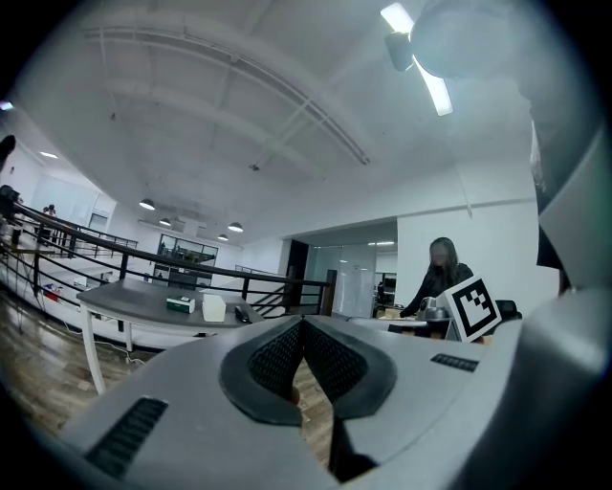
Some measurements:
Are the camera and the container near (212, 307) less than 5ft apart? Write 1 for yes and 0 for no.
1

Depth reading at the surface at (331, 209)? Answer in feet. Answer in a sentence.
From the lens, the surface at (331, 209) is about 10.4ft away.

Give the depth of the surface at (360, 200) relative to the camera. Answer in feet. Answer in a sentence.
The surface at (360, 200) appears at a camera distance of 8.6ft.

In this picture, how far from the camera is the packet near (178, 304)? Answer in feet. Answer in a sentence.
The depth of the packet near (178, 304) is 2.2ft.

